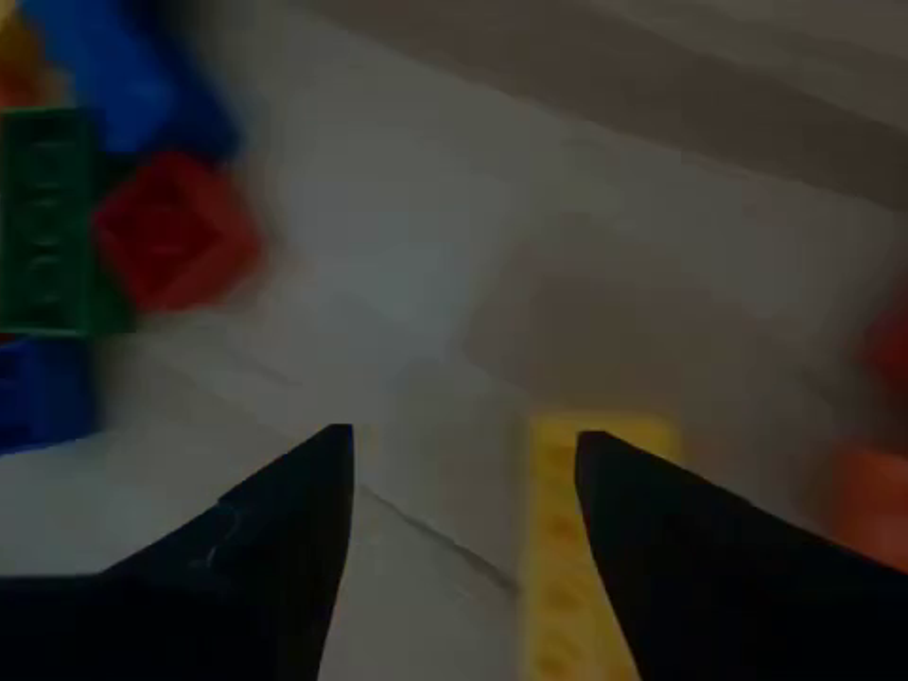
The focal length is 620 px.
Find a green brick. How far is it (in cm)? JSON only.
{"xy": [61, 299], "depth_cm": 17.1}
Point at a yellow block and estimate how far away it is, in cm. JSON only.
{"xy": [574, 649], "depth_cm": 14.0}
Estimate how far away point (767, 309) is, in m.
0.145
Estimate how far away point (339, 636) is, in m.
0.178
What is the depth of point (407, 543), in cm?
17.1
